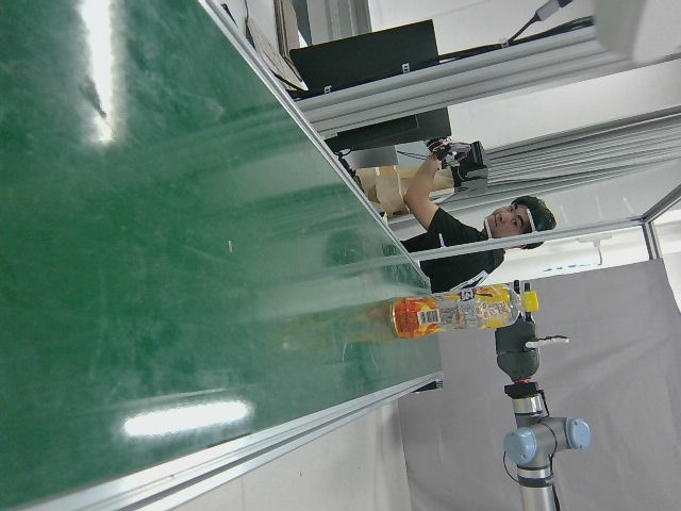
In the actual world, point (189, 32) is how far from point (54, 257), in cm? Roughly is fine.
17 centimeters.
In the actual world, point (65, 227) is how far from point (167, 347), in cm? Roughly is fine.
7 centimeters.
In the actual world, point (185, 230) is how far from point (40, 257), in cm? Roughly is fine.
8 centimeters.
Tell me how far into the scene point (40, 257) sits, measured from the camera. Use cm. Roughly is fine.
15 centimeters.
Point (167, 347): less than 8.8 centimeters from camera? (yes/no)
No.
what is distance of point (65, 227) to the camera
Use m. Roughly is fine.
0.16 meters.
